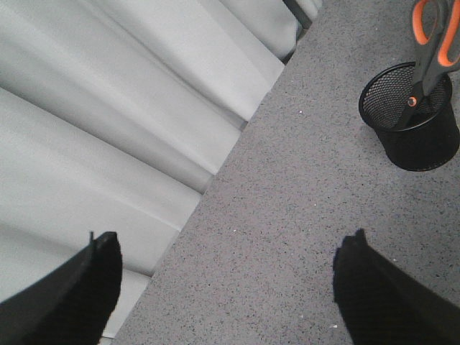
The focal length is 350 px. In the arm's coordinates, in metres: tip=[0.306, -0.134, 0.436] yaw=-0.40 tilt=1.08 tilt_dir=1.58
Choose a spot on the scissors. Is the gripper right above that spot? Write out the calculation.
Scissors: pixel (433, 64)
Spot straight below the gripper: below the picture
Offset right in the picture: about 0.090 m
Offset up in the picture: about 0.230 m
Picture right, in the arm's axes = (cos(yaw), sin(yaw)) = (cos(-0.40), sin(-0.40)) = (0.921, -0.389)
Picture up, in the arm's axes = (-sin(yaw), cos(yaw)) = (0.389, 0.921)
Move = offset right * picture right + offset up * picture up = 0.090 * (0.921, -0.389) + 0.230 * (0.389, 0.921) = (0.172, 0.177) m
Goal = tip + move = (0.306, -0.134) + (0.172, 0.177) = (0.478, 0.043) m
Length of the move = sqrt(0.172^2 + 0.177^2) = 0.247 m
Lined up (within 0.02 m)? 0.247 >= 0.02, so no
